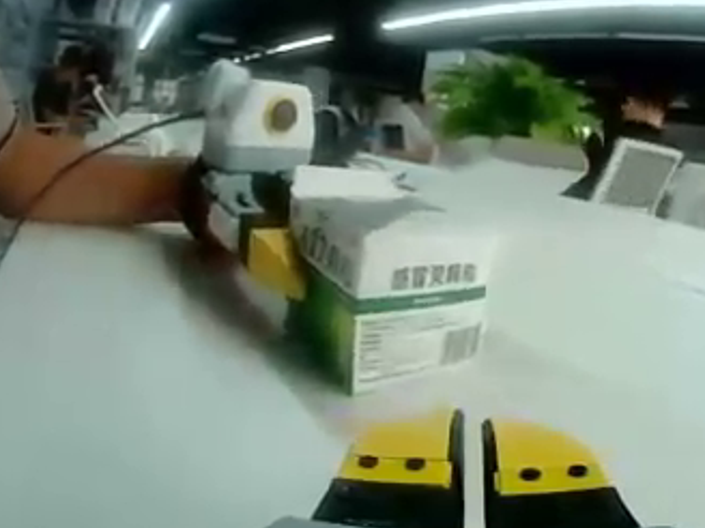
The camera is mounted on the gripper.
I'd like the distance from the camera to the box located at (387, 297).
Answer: 19.4 centimetres
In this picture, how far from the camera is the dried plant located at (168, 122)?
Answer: not in this picture
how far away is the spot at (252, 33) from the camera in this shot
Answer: 480.8 centimetres
